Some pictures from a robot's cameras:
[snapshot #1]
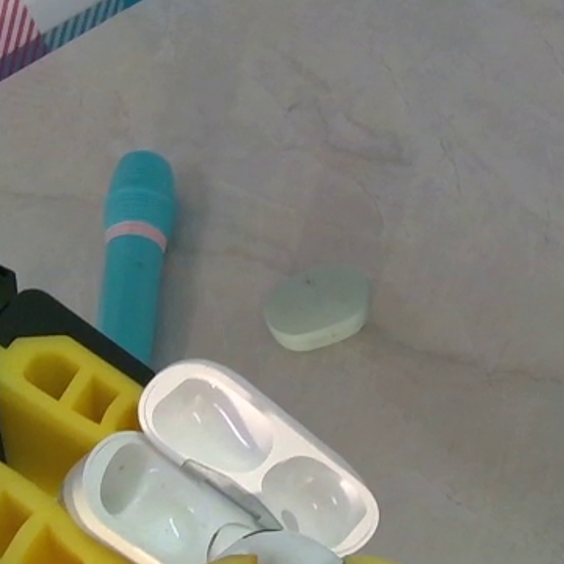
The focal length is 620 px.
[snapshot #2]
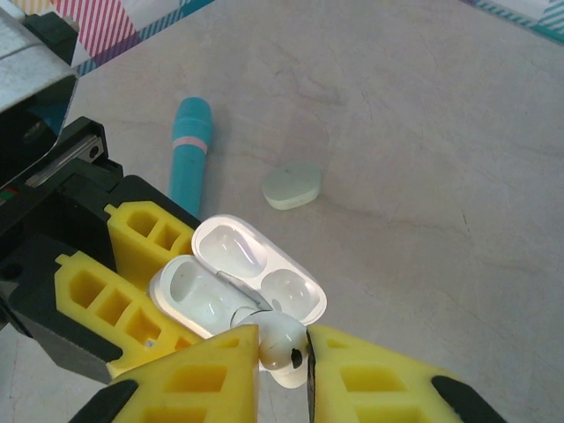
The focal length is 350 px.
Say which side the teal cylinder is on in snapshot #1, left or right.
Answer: left
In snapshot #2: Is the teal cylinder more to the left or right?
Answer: left
